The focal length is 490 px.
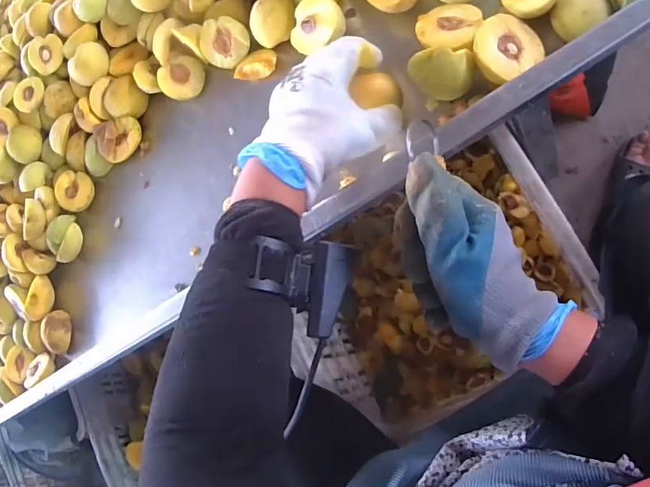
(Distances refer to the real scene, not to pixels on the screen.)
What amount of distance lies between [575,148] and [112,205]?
28.09 inches

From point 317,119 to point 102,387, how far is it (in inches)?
28.30

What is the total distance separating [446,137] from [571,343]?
17.7 centimetres

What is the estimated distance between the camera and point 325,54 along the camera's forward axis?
37.7 centimetres

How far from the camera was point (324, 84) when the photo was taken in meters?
0.368

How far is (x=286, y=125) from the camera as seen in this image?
0.359 metres

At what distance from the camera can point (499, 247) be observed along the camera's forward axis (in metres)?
0.293

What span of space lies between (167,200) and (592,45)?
0.474m

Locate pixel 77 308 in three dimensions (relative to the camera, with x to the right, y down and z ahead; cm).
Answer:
(-35.0, 10.1, 63.2)

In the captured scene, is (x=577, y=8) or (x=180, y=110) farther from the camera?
(x=180, y=110)

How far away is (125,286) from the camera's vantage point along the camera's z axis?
57.5 cm

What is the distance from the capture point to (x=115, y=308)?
1.898 ft

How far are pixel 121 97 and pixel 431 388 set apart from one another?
0.555 metres

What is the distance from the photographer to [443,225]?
0.284 m

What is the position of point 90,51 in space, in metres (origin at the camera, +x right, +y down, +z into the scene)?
(-0.330, -0.247, 0.585)

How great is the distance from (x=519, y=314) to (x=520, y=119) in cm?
28.5

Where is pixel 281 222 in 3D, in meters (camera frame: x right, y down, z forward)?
(-0.029, -0.014, 0.328)

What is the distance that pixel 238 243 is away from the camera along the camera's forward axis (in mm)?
316

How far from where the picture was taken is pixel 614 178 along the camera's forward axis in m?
0.631
